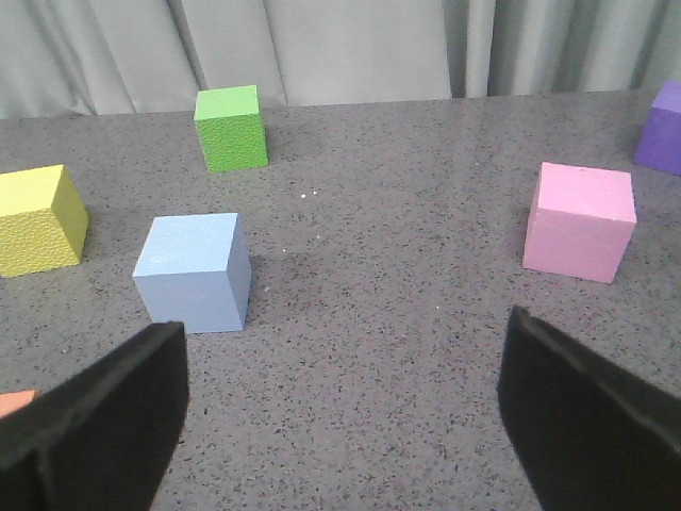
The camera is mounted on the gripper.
Work out how far the yellow cube at x=44, y=217 is from the camera's viewpoint. In cm, please. Reply in plain English.

The depth is 40.2 centimeters.

nearer the camera? the blue block at x=193, y=270 or the green textured cube at x=228, y=119
Reply in plain English.

That's the blue block.

From this vantage point, how far off is the purple textured cube at x=658, y=151 (cm)? Reply in plain English.

The camera is 48.2 centimeters from the purple textured cube at x=658, y=151.

